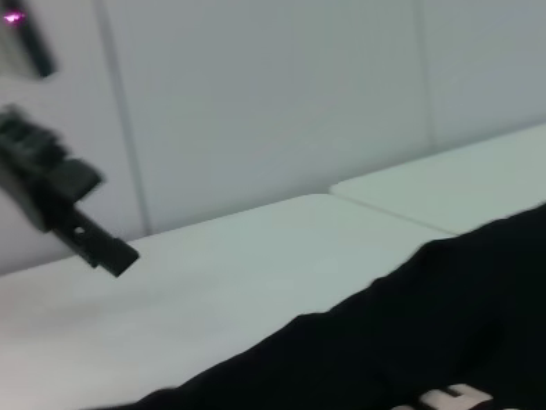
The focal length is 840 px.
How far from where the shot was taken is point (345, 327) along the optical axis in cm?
59.3

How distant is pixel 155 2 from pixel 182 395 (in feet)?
1.57

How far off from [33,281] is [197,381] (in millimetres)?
324

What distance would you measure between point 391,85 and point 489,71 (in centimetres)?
15.5

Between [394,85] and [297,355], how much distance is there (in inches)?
20.79

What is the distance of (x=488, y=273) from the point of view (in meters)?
0.65

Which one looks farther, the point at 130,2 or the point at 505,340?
the point at 130,2

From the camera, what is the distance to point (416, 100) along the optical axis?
1.03 meters

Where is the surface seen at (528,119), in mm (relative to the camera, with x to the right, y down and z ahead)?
(349, -116, 1121)

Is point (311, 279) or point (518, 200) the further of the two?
point (518, 200)

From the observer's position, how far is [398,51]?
39.53 inches

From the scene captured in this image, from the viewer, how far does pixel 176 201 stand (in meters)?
0.92

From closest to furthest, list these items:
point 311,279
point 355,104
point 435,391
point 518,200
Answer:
point 435,391, point 311,279, point 518,200, point 355,104

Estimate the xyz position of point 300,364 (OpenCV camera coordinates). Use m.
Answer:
(0.018, 0.104, 0.551)

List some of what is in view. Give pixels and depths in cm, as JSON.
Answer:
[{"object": "table", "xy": [173, 288], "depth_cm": 74.1}]

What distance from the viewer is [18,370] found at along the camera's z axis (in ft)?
2.07

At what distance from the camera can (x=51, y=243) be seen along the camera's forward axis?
86.9 centimetres

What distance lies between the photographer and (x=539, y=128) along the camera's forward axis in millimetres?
1113
